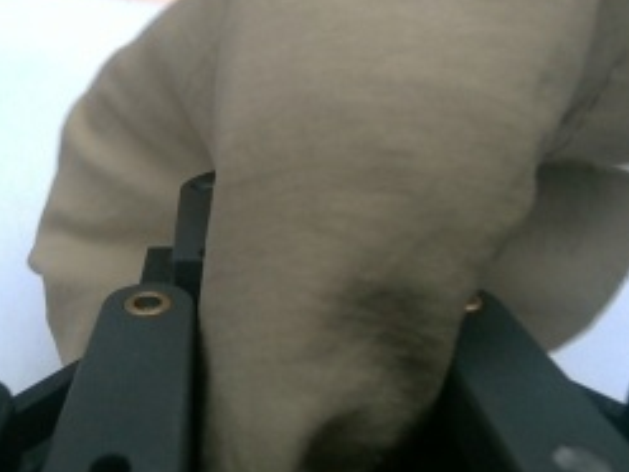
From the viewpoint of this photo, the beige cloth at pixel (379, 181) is 6 cm away.
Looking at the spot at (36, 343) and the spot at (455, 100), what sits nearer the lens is the spot at (455, 100).
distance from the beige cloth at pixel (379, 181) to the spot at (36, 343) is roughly 17 cm
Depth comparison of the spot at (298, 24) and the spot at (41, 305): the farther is the spot at (41, 305).
